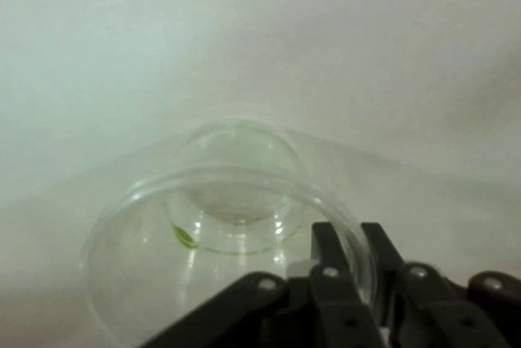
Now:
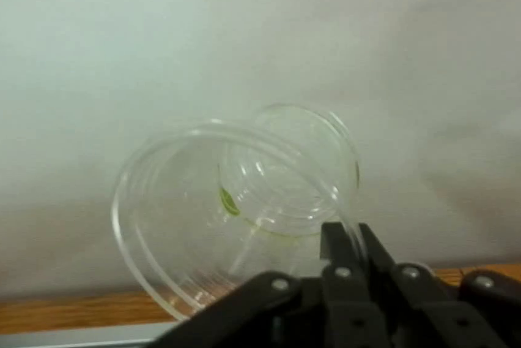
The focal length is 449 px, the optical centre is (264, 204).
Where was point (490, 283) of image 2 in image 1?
on the gripper
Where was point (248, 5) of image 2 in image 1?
[282, 50]
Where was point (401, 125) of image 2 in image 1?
[471, 205]
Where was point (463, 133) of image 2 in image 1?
out of view
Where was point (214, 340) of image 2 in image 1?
on the gripper
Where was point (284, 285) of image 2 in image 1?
on the gripper
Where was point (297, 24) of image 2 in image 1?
[348, 76]
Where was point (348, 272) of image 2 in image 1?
on the gripper
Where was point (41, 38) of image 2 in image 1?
out of view
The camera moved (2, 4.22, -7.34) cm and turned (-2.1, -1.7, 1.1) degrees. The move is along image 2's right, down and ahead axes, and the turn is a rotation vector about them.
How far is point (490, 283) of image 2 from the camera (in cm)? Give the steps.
In image 1: it moves with the camera, so can't triangulate
Depth by eye ≈ 11.8 cm
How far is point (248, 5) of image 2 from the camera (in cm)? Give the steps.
In image 1: (282, 50)
Lens distortion: small
Corrected for the turn = (282, 50) rotated by (2.1, 1.7, -1.1) degrees = (293, 31)
Disparity in x = 293 − 248 = 45 px
Pixels from centre = 293 − 264 = 29 px
Depth = (focal length × move right − pixels from centre × move ahead) ÷ disparity = (449 × 2 − 29 × (-7.34)) ÷ 45 = (898 − (-212.86)) ÷ 45 = 1110.86 ÷ 45 = 24.7 cm
